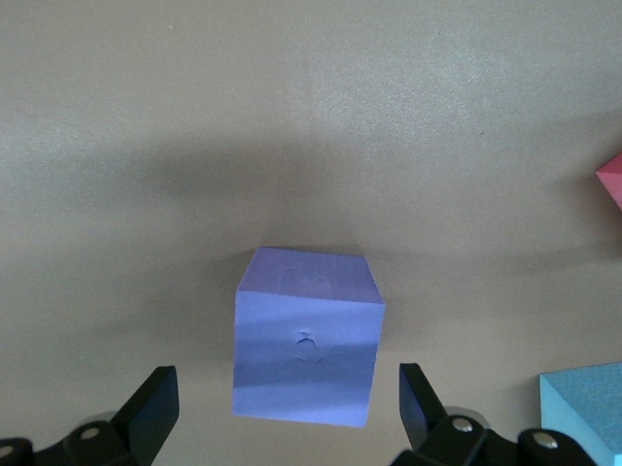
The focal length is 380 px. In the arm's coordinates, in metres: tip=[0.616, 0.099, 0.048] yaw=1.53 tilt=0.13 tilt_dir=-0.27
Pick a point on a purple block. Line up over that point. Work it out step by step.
Purple block: pixel (309, 335)
Where the gripper would land: (288, 371)
Gap right in the image ≈ 0.010 m
Gap up in the image ≈ 0.021 m
Image right, in the arm's axes = (cos(yaw), sin(yaw)) = (cos(1.53), sin(1.53)) = (0.041, 0.999)
Image up, in the arm's axes = (-sin(yaw), cos(yaw)) = (-0.999, 0.041)
Move = gap right × image right + gap up × image up = 0.010 × (0.041, 0.999) + 0.021 × (-0.999, 0.041) = (-0.021, 0.011) m
Target = tip + move = (0.616, 0.099) + (-0.021, 0.011) = (0.595, 0.110) m
Distance to move = √((-0.021)² + 0.011²) = 0.024 m
Lined up before the move (within 0.02 m)? 0.024 ≥ 0.02, so no
